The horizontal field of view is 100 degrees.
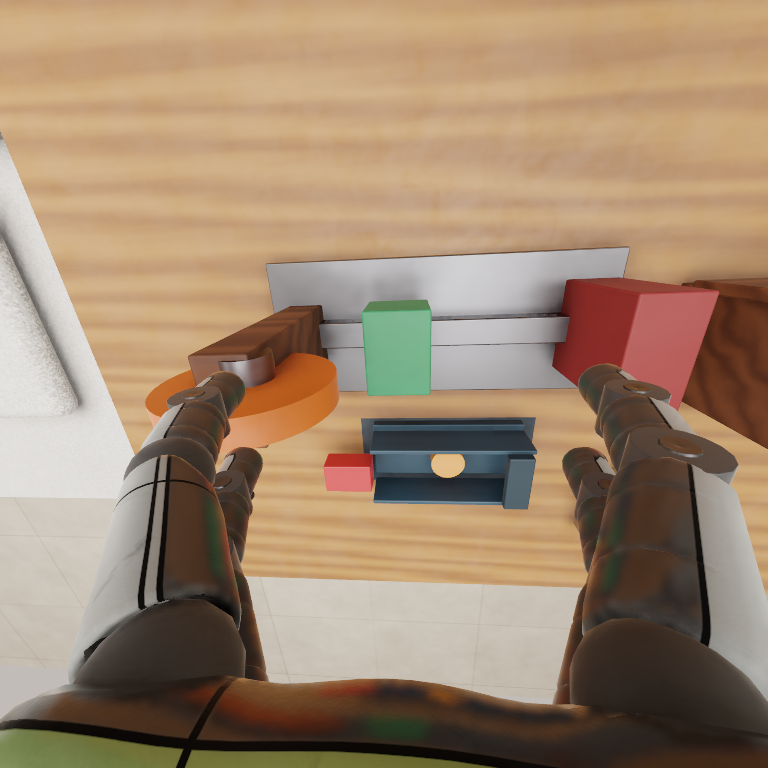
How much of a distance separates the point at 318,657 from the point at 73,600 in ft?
5.043

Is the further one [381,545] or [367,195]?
[381,545]

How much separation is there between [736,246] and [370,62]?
1.358 ft

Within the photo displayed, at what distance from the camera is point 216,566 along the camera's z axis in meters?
0.050

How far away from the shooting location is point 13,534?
5.729 ft

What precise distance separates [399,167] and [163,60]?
0.245 meters

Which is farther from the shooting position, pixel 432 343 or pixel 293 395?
pixel 432 343

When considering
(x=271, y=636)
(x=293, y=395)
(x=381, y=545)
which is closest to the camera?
(x=293, y=395)

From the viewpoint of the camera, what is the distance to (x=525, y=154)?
0.316 metres

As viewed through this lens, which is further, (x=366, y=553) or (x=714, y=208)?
(x=366, y=553)

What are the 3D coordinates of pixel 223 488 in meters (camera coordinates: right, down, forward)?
(-0.060, 0.039, 0.119)

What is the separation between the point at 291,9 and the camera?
0.286 m

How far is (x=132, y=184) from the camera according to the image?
350 mm

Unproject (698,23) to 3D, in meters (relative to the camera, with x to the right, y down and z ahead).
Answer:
(0.269, -0.308, 0.272)

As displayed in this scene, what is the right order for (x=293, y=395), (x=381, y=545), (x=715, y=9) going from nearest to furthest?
(x=293, y=395) < (x=715, y=9) < (x=381, y=545)

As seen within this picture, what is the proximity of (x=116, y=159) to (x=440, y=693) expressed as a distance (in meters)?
0.505

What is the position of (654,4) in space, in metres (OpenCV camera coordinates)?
(0.229, -0.321, 0.270)

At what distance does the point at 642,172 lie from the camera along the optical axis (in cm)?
31.5

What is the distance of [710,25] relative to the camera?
27.2 cm

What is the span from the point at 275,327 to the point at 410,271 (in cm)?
16.6

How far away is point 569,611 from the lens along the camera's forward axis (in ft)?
5.528

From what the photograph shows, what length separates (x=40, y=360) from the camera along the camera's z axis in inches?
22.02

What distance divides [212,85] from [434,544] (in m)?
0.649
